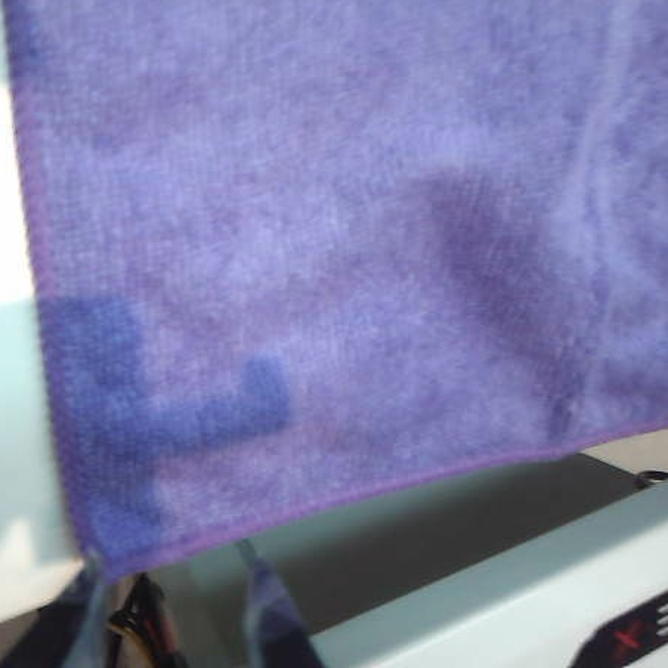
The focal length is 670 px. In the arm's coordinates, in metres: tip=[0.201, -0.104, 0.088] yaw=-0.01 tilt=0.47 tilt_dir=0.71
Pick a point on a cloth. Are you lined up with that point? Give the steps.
Cloth: at (367, 213)
Spot straight below the gripper: (104, 427)
Error right in the picture: about 0.066 m
Error up in the picture: about 0.049 m
Picture right, in the arm's axes = (cos(yaw), sin(yaw)) = (cos(-0.01), sin(-0.01)) = (1.000, -0.010)
Picture up, in the arm's axes = (-sin(yaw), cos(yaw)) = (0.010, 1.000)
Move = error right * picture right + error up * picture up = 0.066 * (1.000, -0.010) + 0.049 * (0.010, 1.000) = (0.066, 0.048) m
Goal = tip + move = (0.201, -0.104) + (0.066, 0.048) = (0.267, -0.056) m
Distance to move = sqrt(0.066^2 + 0.048^2) = 0.082 m
Lined up (within 0.02 m)? 0.082 >= 0.02, so no
